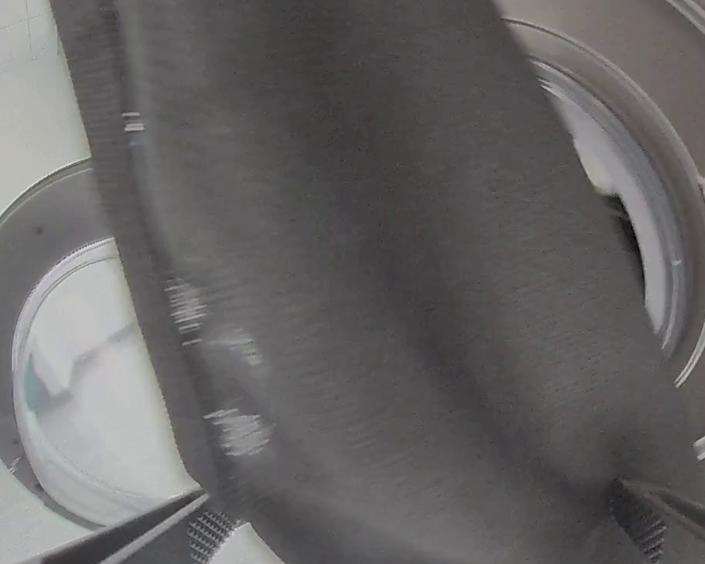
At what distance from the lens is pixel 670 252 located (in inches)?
6.71

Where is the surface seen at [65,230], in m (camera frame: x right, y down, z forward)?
(-0.286, -0.050, 0.360)

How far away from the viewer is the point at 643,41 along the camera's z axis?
0.134 m

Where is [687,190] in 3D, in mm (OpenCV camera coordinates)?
(164, -47, 152)

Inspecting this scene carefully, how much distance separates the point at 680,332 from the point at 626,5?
18.2 cm

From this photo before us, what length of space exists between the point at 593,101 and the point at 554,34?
0.133ft

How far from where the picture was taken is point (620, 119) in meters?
0.164

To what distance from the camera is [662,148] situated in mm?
154

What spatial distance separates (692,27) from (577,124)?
7.7 centimetres

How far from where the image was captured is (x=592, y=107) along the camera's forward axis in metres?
0.171

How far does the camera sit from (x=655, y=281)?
185 millimetres

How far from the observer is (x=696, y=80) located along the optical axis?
12.3 centimetres

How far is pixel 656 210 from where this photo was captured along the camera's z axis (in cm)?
16.7
